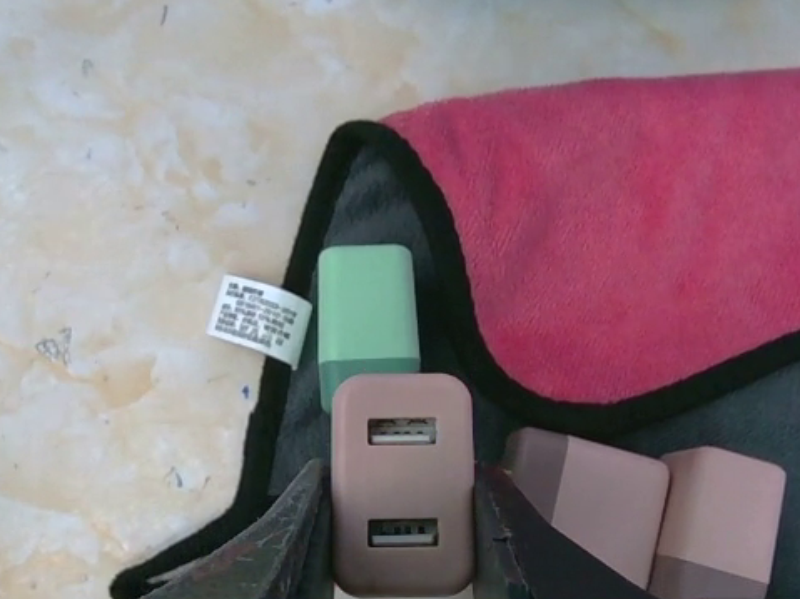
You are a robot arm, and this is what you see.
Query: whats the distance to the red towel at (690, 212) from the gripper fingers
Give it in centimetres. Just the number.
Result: 14.1
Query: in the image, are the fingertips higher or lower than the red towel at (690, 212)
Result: lower
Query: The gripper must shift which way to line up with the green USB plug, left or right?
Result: left
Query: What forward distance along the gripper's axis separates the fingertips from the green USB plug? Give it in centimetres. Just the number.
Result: 5.8
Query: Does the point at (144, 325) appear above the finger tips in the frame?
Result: yes
